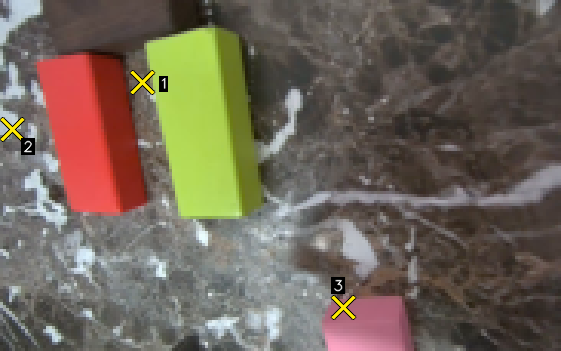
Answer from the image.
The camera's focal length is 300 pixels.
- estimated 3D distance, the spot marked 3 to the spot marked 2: 0.194 m
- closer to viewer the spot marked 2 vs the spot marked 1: the spot marked 1
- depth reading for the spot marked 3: 0.110 m
